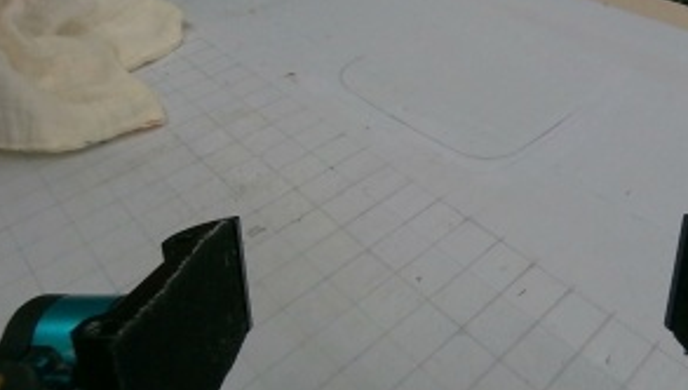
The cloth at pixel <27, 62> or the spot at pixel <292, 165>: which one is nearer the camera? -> the spot at pixel <292, 165>
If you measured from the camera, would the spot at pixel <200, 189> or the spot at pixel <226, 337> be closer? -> the spot at pixel <226, 337>
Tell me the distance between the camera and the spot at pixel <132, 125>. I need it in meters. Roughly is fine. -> 0.33m
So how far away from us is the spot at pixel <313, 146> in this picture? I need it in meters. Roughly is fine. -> 0.30m
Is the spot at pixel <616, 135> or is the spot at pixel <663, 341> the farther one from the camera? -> the spot at pixel <616, 135>
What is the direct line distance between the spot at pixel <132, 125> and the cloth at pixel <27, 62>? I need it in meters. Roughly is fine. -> 0.07m
